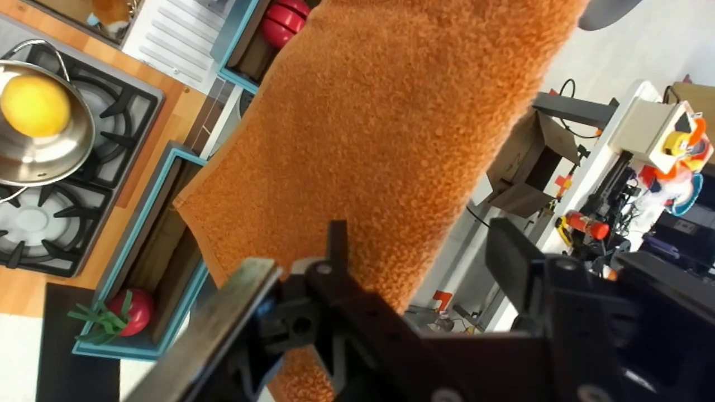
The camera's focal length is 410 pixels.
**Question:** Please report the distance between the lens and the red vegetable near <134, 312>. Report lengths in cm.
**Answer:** 47.2 centimeters

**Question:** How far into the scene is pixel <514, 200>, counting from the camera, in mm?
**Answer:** 1794 millimeters

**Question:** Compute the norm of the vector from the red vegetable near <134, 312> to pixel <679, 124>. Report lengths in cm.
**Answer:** 144.4 centimeters

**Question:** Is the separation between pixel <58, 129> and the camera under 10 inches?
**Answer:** no

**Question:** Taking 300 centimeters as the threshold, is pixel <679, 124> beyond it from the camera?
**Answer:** no

